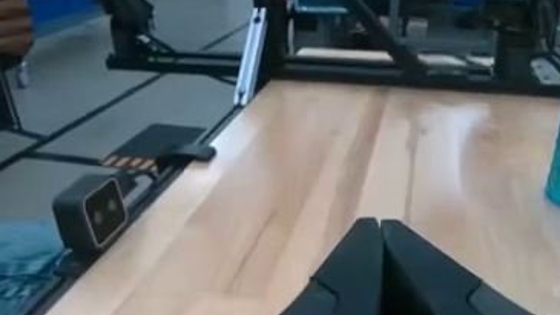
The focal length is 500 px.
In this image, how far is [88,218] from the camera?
383 mm

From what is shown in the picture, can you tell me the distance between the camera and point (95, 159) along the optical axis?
2.49 m

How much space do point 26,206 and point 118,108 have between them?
106.6 cm

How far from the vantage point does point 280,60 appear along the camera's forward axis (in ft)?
2.48

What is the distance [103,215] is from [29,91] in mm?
3391

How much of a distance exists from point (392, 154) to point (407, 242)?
448 mm

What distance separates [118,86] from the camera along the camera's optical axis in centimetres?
344.8

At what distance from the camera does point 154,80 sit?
3.50m

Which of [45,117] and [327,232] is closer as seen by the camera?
[327,232]

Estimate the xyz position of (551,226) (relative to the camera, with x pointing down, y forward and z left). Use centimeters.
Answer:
(5.8, 39.5, -22.9)

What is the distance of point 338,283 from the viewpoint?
7.3cm

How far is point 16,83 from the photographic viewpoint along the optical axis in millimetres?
3451

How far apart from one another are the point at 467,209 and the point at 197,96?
9.460 ft

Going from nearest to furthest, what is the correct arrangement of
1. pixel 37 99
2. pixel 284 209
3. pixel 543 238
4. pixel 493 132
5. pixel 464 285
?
pixel 464 285 → pixel 543 238 → pixel 284 209 → pixel 493 132 → pixel 37 99

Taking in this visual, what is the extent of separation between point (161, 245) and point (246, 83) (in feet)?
1.10

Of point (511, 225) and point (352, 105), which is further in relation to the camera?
point (352, 105)

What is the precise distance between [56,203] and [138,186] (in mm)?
112

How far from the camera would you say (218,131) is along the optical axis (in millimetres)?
603

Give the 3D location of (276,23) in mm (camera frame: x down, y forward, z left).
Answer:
(-196, 730, 2)

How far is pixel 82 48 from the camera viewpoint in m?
4.37

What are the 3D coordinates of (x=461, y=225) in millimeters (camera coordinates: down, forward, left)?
(57, 405, -154)

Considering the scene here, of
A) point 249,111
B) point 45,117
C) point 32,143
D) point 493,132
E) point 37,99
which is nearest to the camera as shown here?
point 493,132

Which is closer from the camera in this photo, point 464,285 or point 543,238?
point 464,285
